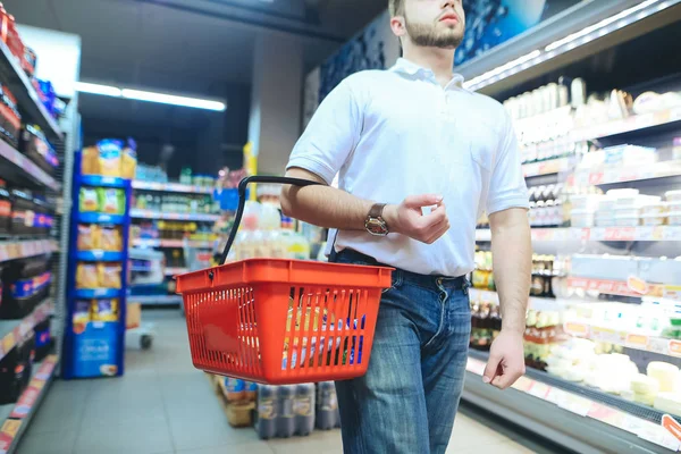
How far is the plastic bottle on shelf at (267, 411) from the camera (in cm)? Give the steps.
Edges: (268, 384), (265, 439)
Physical span ≈ 31.9 cm
Apparent span = √((268 - 265)² + (439 - 384)²) = 55 px
Focal length ≈ 510 px
Distance from the camera = focal length × physical span / apparent span = 510 × 31.9 / 55 = 295.8 cm
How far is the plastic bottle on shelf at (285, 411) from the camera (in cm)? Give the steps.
Edges: (285, 385), (285, 437)
Physical span ≈ 30.8 cm
Apparent span = 437 - 385 = 52 px
Distance from the camera = focal length × physical span / apparent span = 510 × 30.8 / 52 = 302.1 cm
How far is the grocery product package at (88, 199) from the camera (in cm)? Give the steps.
Edges: (88, 187), (88, 211)
Physical span ≈ 20.2 cm
Apparent span = 211 - 187 = 24 px
Distance from the camera = focal length × physical span / apparent span = 510 × 20.2 / 24 = 429.2 cm
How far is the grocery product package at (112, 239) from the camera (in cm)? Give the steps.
Edges: (115, 226), (115, 250)
Physical span ≈ 19.8 cm
Apparent span = 250 - 226 = 24 px
Distance from the camera = focal length × physical span / apparent span = 510 × 19.8 / 24 = 420.8 cm
